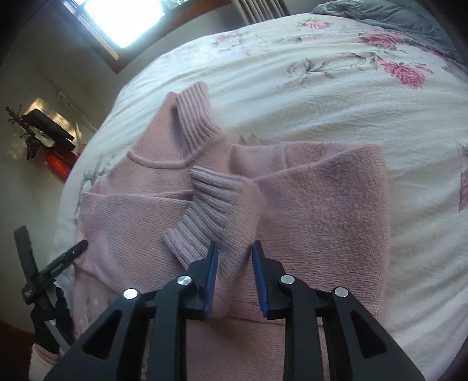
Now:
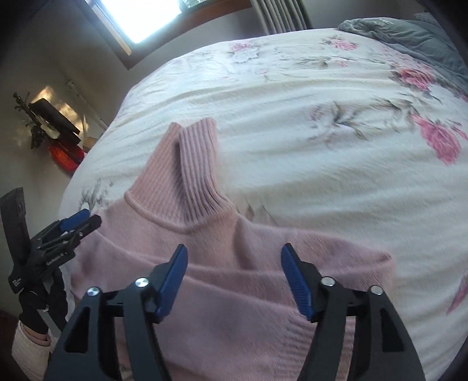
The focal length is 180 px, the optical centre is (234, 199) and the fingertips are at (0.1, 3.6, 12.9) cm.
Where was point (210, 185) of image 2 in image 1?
[205, 120]
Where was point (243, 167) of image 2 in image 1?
[233, 112]
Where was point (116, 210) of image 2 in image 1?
[119, 169]
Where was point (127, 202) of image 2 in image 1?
[130, 158]
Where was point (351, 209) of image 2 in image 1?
[330, 122]
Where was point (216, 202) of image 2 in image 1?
[212, 131]
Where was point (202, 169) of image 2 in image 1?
[198, 113]
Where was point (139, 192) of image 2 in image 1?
[141, 147]
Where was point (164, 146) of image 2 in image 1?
[162, 110]
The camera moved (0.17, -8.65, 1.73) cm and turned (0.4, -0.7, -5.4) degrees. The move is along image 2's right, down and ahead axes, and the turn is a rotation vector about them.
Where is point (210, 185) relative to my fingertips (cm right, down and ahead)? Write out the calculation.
Match in image 1: (205, 120)
Lens distortion: too large to triangulate
Depth by eye ≈ 20.1 cm
Right of the camera = (x - centre x) · depth / focal length = (210 - 234) · 20.1 / 180 = -2.7 cm
Down from the camera = (y - centre y) · depth / focal length = (185 - 199) · 20.1 / 180 = -1.6 cm
From the fingertips = (right, down, depth) - fingertips = (-2.7, -1.6, 20.1) - (0.1, 3.6, 12.9) = (-2.8, -5.2, 7.2) cm
Would the fingertips close on that exact spot? no
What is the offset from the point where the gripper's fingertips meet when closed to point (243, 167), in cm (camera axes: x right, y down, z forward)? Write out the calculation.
Match in image 1: (233, 112)
Lens distortion: too large to triangulate
Depth by eye ≈ 22.7 cm
Right of the camera = (x - centre x) · depth / focal length = (243 - 234) · 22.7 / 180 = 1.1 cm
Down from the camera = (y - centre y) · depth / focal length = (167 - 199) · 22.7 / 180 = -4.0 cm
From the fingertips = (right, down, depth) - fingertips = (1.1, -4.0, 22.7) - (0.1, 3.6, 12.9) = (1.0, -7.6, 9.8) cm
Would the fingertips close on that exact spot? no
